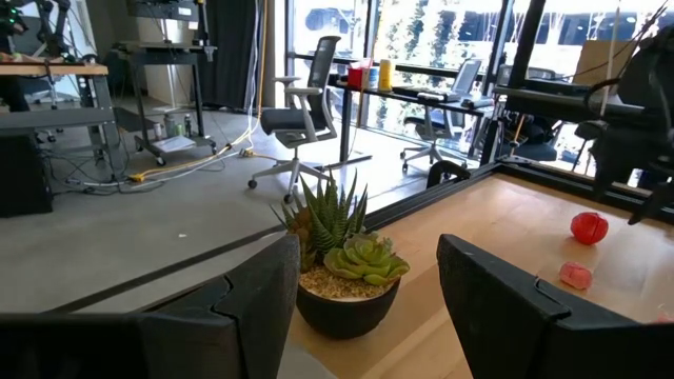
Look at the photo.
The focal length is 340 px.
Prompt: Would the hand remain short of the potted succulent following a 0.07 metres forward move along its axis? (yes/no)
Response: yes

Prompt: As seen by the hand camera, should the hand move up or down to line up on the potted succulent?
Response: down

